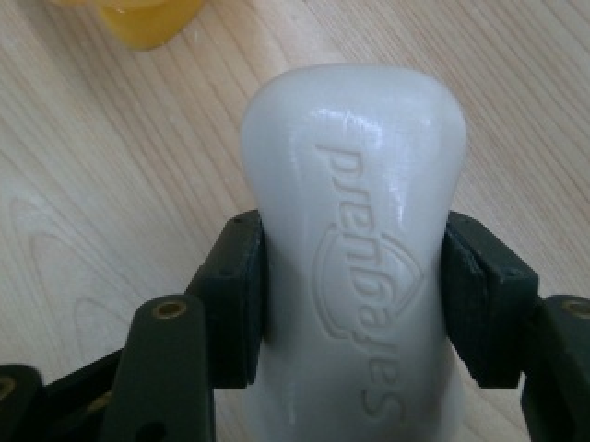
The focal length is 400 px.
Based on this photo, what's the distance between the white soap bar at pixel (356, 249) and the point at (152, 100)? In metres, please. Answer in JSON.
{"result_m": 0.118}
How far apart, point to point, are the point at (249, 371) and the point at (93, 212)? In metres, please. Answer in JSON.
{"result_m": 0.107}
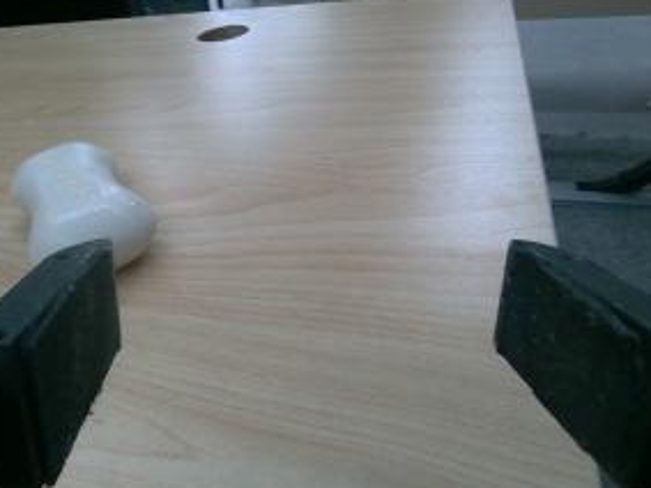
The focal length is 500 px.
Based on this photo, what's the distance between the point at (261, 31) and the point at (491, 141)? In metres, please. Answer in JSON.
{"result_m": 0.285}
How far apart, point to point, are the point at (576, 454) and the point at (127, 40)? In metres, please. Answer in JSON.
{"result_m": 0.520}
